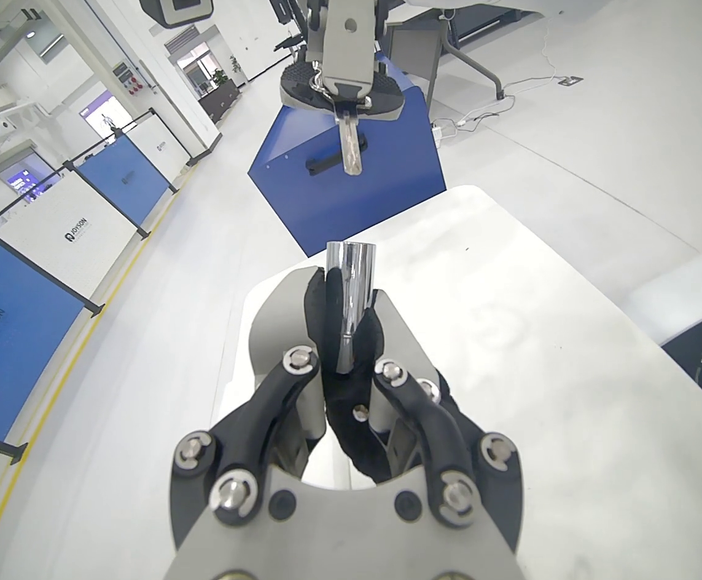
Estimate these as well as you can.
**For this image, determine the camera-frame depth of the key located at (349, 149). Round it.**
Approximately 14 centimeters

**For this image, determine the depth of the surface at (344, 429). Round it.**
Approximately 11 centimeters

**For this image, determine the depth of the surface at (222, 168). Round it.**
Approximately 444 centimeters

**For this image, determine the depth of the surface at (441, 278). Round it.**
Approximately 50 centimeters

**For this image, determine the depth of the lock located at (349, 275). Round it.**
Approximately 11 centimeters

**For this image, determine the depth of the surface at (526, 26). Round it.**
Approximately 303 centimeters

